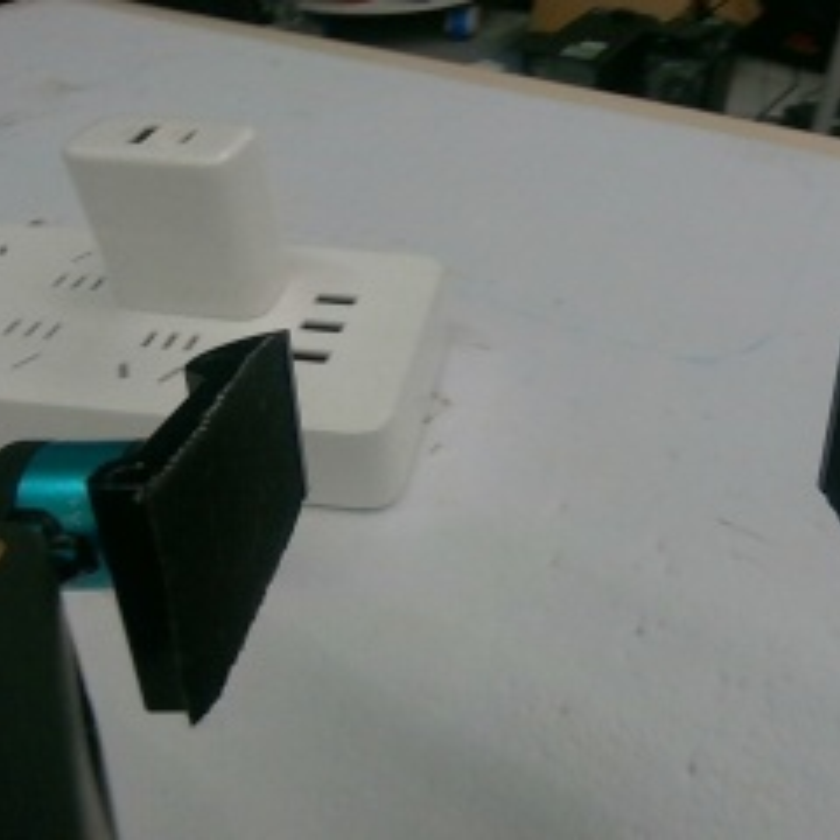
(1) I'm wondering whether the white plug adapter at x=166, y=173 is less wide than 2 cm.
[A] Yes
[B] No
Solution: B
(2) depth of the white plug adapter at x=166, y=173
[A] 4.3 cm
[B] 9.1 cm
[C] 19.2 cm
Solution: C
